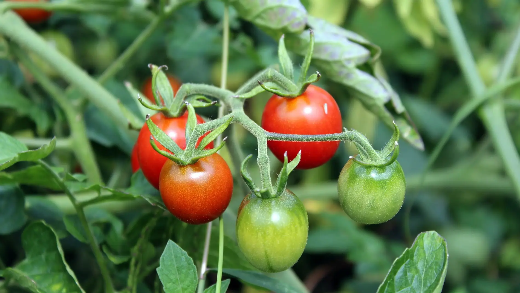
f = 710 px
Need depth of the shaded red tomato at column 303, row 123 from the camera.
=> 27.8 cm
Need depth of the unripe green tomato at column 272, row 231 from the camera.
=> 24.7 cm
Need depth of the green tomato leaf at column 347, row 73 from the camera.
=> 32.0 cm
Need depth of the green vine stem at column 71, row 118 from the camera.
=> 37.9 cm
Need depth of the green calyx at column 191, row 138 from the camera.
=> 25.1 cm
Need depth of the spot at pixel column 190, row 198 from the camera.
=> 25.9 cm
